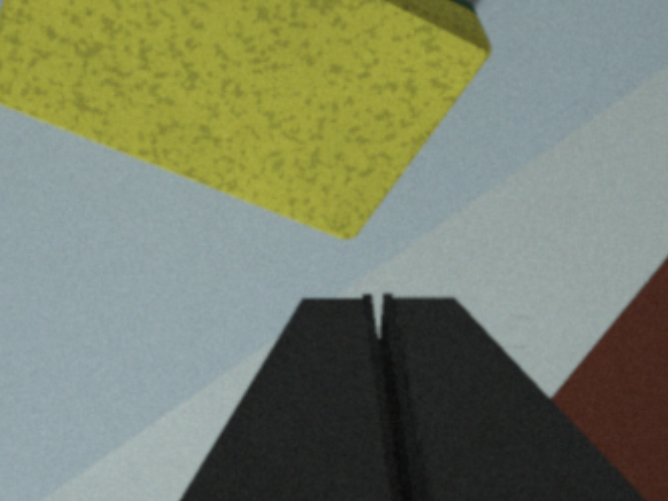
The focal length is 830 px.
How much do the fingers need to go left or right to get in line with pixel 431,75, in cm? 2.7 to the right
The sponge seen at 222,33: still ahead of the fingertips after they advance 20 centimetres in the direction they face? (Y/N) N
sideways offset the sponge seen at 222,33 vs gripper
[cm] 2.4 to the left
